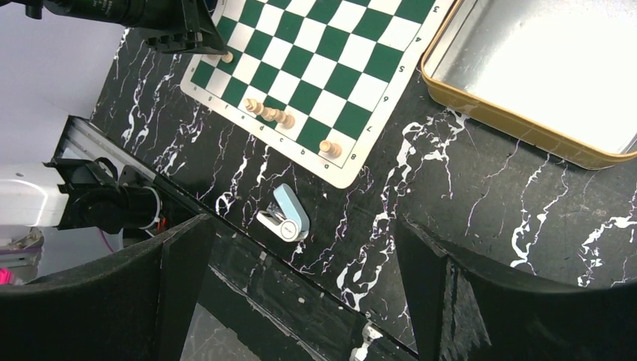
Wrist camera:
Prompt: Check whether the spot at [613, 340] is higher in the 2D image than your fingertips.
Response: no

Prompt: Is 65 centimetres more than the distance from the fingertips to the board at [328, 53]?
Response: yes

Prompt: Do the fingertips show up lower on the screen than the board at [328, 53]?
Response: yes

